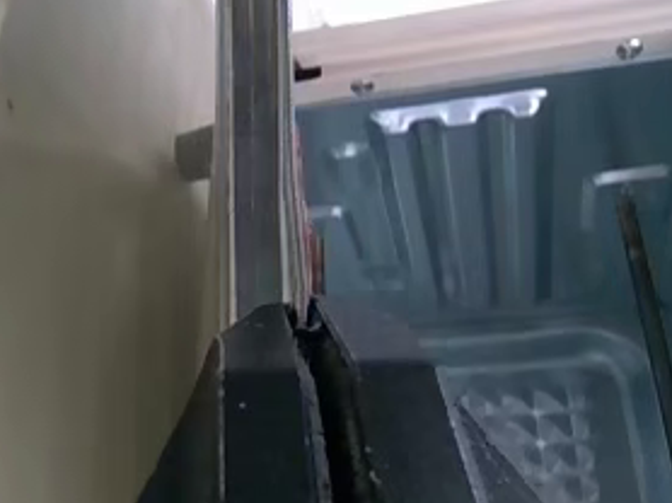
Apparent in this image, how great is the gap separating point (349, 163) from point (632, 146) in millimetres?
102

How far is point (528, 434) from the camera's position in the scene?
16.63 inches

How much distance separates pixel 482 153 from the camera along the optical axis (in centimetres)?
35.9

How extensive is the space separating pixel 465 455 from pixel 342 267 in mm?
375

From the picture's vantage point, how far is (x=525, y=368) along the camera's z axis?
0.434 metres

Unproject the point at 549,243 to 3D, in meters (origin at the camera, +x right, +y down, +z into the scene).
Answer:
(0.085, -0.003, 0.393)

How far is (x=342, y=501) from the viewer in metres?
0.066

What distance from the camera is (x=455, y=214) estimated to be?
39.6 cm

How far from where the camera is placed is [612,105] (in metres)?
0.321

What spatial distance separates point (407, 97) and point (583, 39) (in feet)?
0.200

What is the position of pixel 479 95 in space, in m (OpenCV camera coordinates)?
(0.049, -0.054, 0.337)

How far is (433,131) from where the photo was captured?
0.353m

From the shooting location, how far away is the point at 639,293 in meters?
0.387

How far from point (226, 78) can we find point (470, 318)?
346 millimetres

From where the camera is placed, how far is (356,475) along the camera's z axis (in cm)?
6.6

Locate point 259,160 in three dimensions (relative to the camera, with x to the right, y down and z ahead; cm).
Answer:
(-0.9, -1.0, 10.6)
